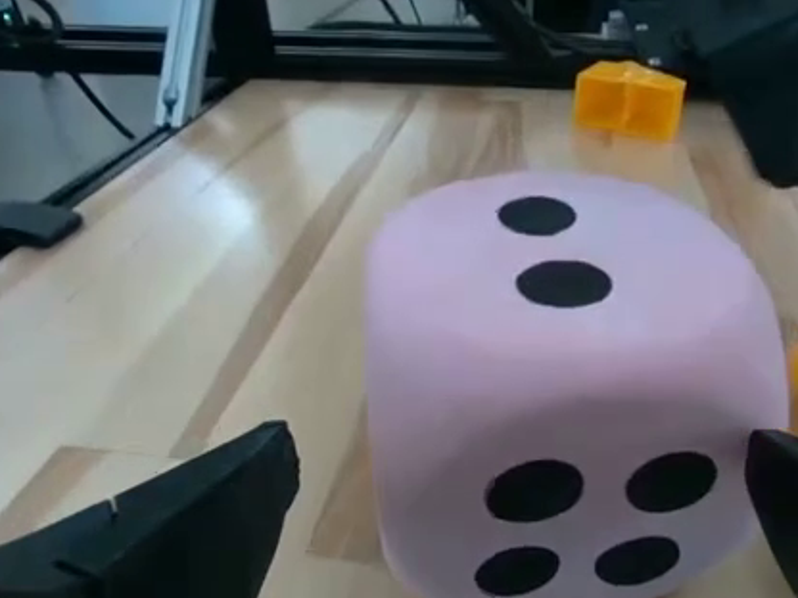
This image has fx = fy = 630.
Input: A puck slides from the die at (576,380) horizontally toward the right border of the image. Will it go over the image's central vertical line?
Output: no
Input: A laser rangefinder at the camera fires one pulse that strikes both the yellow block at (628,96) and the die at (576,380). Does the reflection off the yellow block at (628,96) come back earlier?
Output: no
